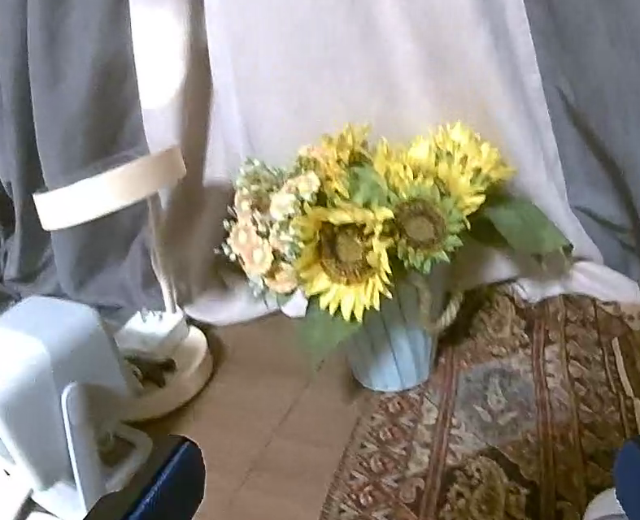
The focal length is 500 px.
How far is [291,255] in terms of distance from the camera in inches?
15.72

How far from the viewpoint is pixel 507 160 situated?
50.0 cm

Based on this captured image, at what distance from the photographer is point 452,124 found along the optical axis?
0.519m

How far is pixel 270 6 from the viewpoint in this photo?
20.01 inches

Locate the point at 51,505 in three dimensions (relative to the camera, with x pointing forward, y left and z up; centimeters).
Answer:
(41.8, 29.0, -24.1)

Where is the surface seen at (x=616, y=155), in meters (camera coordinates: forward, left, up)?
(0.466, -0.315, 0.120)

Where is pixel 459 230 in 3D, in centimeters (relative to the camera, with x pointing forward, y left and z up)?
(38.3, -10.9, 2.4)

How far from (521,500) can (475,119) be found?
38.1cm

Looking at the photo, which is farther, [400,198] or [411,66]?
[411,66]

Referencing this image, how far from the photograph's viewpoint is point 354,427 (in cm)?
49.1

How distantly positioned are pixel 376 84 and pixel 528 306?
0.345 meters

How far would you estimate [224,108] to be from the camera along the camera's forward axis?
23.89 inches

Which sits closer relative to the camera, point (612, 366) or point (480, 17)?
point (480, 17)

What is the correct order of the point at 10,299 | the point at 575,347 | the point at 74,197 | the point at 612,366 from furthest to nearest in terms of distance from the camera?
the point at 10,299, the point at 575,347, the point at 612,366, the point at 74,197

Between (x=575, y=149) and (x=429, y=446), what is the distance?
385 mm

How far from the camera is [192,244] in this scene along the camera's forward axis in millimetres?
742

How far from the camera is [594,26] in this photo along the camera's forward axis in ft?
1.327

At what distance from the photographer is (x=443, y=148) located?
0.463m

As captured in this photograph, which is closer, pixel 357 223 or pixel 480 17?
pixel 357 223

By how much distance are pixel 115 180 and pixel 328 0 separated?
0.946ft

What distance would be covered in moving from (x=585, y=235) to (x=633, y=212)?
3.36 inches

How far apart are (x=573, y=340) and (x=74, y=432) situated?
21.94 inches

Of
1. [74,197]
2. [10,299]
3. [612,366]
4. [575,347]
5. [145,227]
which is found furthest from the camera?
[10,299]
